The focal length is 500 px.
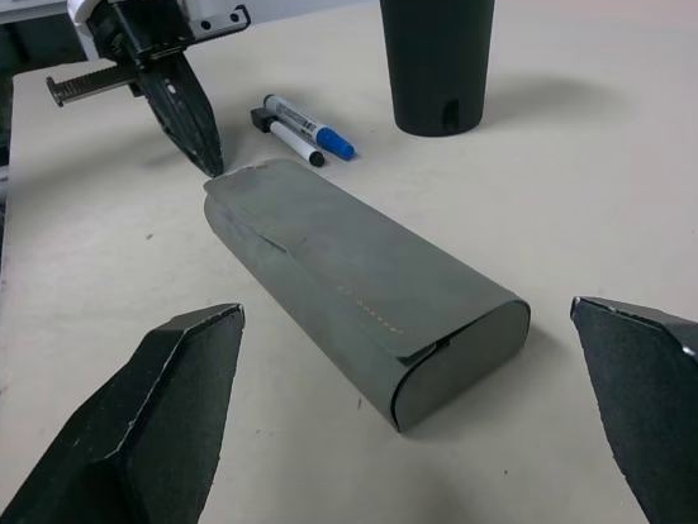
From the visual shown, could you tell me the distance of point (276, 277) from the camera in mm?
175

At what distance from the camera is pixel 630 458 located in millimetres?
81

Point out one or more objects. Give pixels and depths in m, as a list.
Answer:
- grey case (357,286): 0.150 m

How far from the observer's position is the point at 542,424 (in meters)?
0.14

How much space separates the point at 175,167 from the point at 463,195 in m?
0.17

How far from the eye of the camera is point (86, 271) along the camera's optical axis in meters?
0.23

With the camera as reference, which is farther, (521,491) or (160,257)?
(160,257)

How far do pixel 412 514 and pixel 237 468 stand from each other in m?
0.05

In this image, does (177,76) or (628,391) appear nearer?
(628,391)

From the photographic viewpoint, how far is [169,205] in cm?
26.5

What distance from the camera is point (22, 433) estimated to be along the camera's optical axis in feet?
0.51

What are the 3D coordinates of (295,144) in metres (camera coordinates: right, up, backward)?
(-0.032, 0.071, -0.303)

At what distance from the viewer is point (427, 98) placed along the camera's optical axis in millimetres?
292

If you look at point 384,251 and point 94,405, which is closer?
point 94,405

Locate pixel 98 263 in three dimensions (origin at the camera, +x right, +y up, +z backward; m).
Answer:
(-0.115, -0.001, -0.229)

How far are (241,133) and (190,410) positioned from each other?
0.29 meters

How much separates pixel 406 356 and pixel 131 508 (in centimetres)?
7.5

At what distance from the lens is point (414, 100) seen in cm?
29.7
